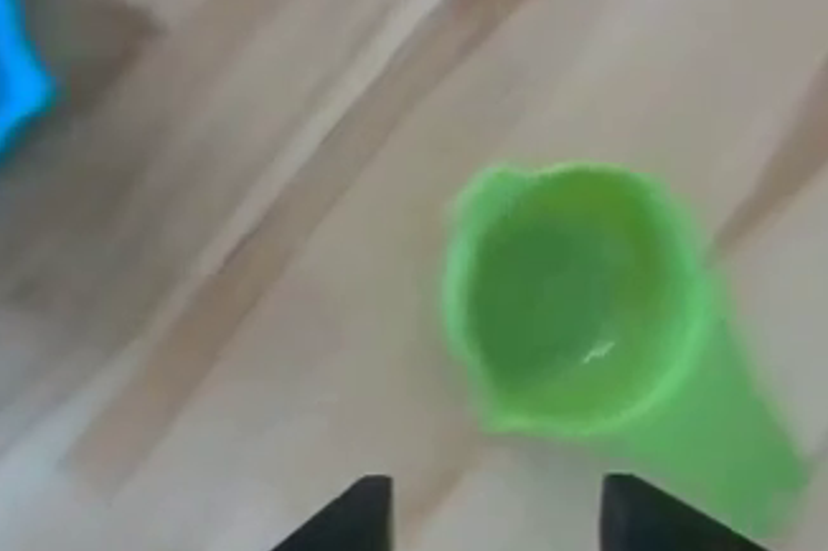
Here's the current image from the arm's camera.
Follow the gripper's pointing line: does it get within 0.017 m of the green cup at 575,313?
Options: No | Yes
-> No
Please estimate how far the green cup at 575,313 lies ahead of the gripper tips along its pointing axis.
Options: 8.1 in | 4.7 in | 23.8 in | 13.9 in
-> 4.7 in
